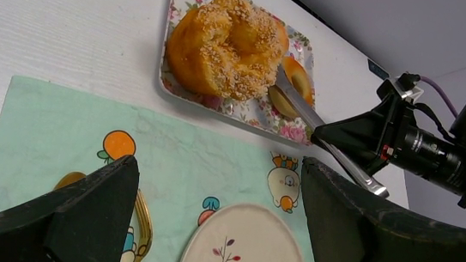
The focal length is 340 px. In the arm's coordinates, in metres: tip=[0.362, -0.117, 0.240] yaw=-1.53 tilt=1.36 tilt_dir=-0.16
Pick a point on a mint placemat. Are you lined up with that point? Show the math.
Mint placemat: pixel (47, 131)
Where the gripper would land, going straight down: (62, 215)
Gap right in the picture ≈ -0.028 m
Gap up in the picture ≈ 0.073 m
Picture right, in the arm's axes = (cos(yaw), sin(yaw)) = (cos(-1.53), sin(-1.53)) = (0.041, -0.999)
Picture up, in the arm's axes = (-sin(yaw), cos(yaw)) = (0.999, 0.041)
Move = gap right × picture right + gap up × picture up = -0.028 × (0.041, -0.999) + 0.073 × (0.999, 0.041) = (0.072, 0.031) m
New position = tip + move = (0.362, -0.117) + (0.072, 0.031) = (0.434, -0.086) m
Distance to move = √(0.072² + 0.031²) = 0.078 m
Lined up (within 0.02 m)? 0.078 ≥ 0.02, so no
